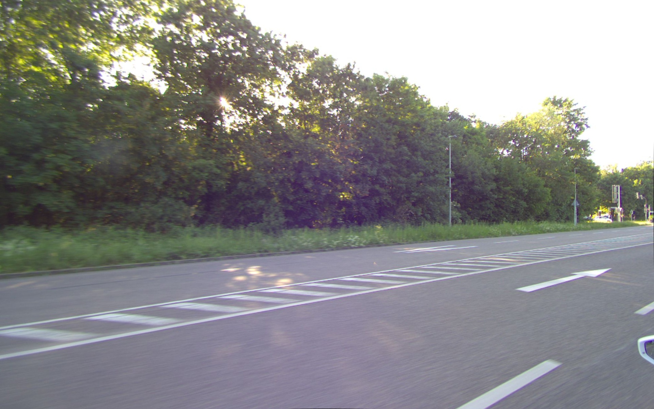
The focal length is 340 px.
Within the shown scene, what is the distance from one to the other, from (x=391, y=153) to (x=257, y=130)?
10960 mm

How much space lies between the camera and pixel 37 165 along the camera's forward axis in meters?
15.3

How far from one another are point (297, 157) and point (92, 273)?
42.9 feet

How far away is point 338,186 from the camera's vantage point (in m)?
23.1

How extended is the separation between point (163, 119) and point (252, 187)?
598 centimetres

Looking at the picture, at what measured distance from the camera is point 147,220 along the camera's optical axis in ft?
54.9

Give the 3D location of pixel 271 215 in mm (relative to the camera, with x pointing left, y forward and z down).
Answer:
(3515, 20374, 508)

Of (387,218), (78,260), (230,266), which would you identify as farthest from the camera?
(387,218)

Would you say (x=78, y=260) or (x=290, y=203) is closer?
(x=78, y=260)

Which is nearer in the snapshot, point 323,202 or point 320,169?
point 320,169

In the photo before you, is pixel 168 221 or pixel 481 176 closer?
pixel 168 221

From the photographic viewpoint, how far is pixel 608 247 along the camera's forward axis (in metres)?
14.0

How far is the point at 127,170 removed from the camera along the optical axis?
17.7 m

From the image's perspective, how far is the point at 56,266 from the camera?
9.70 metres

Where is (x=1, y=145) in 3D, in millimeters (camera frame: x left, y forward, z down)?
(13656, 13978, -2448)

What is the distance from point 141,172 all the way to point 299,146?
8840mm

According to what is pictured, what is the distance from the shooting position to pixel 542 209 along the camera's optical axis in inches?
1765

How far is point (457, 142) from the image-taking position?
38.2 meters

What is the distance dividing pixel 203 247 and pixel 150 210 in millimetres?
6074

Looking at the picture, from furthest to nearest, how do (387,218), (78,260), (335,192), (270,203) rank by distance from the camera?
(387,218)
(335,192)
(270,203)
(78,260)

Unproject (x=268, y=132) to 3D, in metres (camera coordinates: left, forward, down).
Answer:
(4.27, 23.73, -5.05)

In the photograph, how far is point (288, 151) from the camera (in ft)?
80.3

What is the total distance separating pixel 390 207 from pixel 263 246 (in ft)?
56.3
